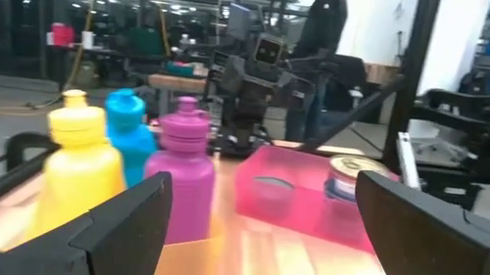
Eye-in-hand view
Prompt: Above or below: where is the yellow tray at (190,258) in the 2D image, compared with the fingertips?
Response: Below.

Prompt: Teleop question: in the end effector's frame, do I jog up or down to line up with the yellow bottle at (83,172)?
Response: down

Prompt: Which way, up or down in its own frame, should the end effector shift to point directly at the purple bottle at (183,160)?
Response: down

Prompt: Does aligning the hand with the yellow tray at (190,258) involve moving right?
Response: No.

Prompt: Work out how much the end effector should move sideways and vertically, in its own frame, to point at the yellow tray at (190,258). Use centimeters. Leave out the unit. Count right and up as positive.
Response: (-6.2, -17.5)

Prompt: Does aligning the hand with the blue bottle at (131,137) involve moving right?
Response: No.

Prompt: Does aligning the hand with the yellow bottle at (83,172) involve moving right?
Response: No.

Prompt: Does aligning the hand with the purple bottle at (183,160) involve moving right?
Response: No.

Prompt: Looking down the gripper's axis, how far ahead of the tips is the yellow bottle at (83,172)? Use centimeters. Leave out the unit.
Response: 16.1

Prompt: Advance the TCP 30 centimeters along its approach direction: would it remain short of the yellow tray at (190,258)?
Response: No.

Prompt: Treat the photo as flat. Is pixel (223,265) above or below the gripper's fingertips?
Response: Below.

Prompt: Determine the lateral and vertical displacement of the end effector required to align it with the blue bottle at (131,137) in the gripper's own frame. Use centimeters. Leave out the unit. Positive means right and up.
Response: (-15.6, -9.7)

